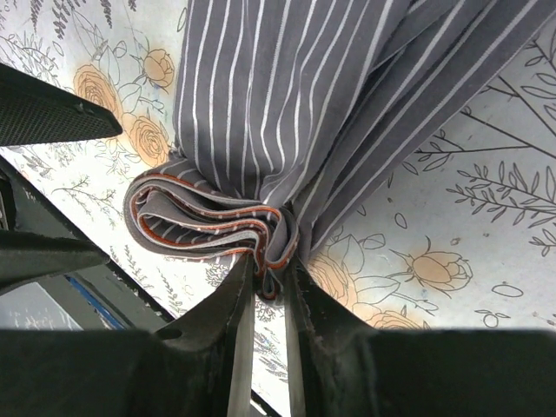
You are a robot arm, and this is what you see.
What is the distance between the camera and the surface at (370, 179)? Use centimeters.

around 11.8 centimeters

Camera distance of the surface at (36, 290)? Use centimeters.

around 38.0 centimeters

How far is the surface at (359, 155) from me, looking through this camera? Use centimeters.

around 11.5 centimeters

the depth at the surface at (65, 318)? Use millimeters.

around 366 millimeters

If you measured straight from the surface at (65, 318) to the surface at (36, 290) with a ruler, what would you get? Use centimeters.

around 4.7 centimeters

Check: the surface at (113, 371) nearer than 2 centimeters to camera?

no

